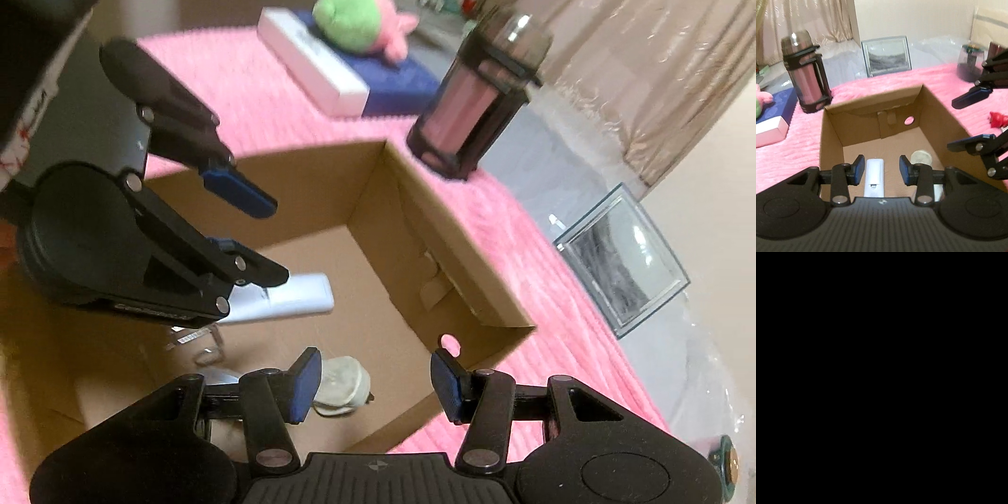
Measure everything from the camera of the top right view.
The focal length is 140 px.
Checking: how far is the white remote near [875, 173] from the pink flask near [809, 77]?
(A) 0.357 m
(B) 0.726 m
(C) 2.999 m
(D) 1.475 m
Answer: A
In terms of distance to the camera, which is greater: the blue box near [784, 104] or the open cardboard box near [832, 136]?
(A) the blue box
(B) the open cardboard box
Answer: A
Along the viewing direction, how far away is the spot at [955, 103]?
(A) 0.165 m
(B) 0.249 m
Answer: A
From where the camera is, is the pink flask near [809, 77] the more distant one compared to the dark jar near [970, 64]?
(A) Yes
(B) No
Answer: B
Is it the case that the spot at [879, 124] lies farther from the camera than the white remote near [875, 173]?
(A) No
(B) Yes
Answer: B
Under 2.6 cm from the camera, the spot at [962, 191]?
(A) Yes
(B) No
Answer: B
